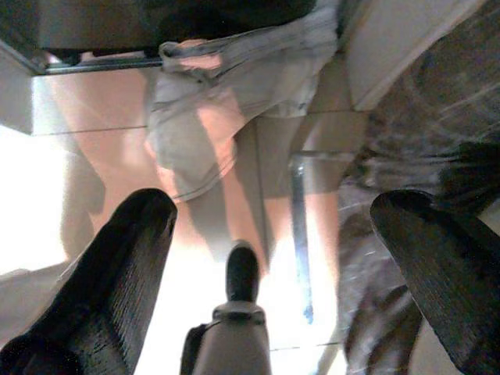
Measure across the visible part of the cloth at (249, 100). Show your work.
Real size ~ 33.2 cm
Endpoints: (149, 128), (316, 83)
Size in pixels = sqrt((316 - 149)**2 + (128 - 83)**2) = 173 px
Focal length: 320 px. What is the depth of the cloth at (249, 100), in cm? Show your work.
Distance from the camera = focal length * real size / size in pixels = 320 * 33.2 / 173 = 61.4 cm
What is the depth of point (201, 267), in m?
0.637
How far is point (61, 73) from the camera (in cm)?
66.0
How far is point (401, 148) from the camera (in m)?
0.224
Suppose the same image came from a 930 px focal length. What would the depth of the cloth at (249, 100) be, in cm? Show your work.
Distance from the camera = focal length * real size / size in pixels = 930 * 33.2 / 173 = 178.5 cm
